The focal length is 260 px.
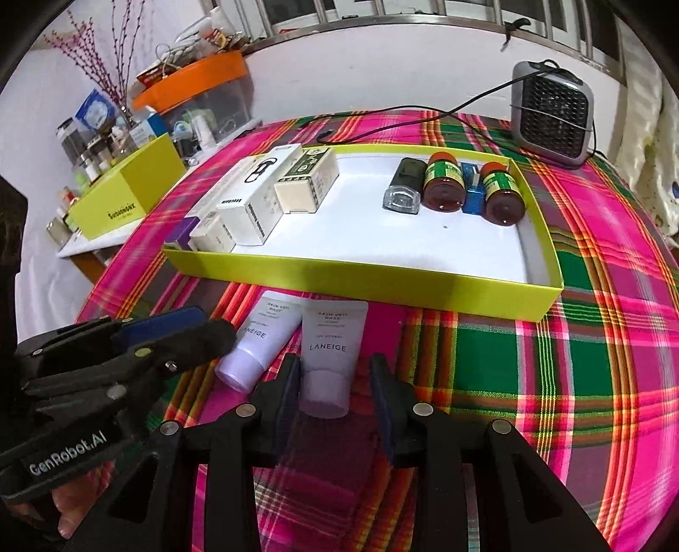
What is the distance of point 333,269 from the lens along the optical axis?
5.39 inches

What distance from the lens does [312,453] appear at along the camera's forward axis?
108 mm

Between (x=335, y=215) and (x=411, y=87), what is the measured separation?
1.714 ft

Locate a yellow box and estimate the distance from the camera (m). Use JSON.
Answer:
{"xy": [127, 198], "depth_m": 0.300}

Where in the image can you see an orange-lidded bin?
[200,80]

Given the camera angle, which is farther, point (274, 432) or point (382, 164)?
point (382, 164)

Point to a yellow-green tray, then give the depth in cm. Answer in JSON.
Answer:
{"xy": [365, 280], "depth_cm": 13.6}

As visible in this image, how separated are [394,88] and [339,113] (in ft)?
0.656

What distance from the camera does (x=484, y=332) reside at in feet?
0.412

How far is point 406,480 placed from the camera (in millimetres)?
92

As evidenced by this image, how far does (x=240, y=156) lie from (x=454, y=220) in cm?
35.7

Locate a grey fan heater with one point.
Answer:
(552, 110)

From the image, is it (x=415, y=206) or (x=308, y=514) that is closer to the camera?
(x=308, y=514)

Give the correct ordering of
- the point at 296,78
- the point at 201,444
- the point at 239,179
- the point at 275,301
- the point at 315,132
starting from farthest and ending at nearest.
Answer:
the point at 296,78 > the point at 315,132 > the point at 239,179 > the point at 275,301 > the point at 201,444

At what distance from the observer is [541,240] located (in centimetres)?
12.5

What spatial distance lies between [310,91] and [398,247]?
0.602 meters

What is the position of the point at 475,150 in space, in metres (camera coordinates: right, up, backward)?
(0.165, 0.170, -0.248)

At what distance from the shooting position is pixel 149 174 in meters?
0.318

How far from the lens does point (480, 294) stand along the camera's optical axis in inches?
4.63

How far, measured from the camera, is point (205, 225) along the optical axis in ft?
0.597

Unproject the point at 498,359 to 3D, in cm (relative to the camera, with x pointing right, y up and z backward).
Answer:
(8.4, -3.5, -11.6)
